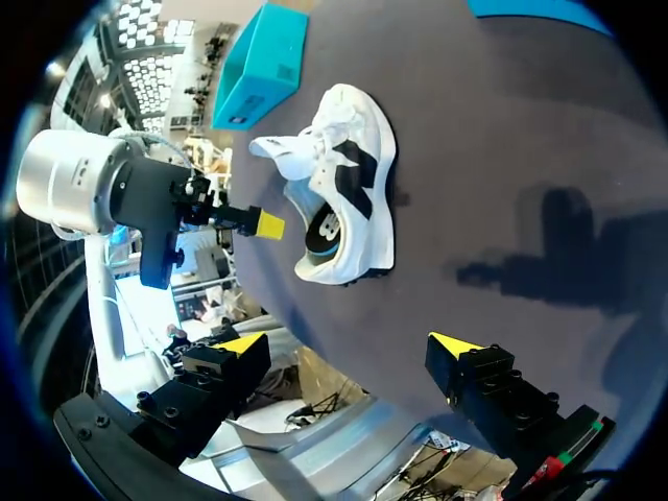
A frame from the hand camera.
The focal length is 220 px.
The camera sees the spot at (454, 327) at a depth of 244 millimeters.
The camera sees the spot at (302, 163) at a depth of 209 millimeters.
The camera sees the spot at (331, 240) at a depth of 256 millimeters.
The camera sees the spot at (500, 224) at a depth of 188 millimeters.
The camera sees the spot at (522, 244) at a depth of 173 millimeters.
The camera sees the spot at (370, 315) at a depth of 350 millimeters.
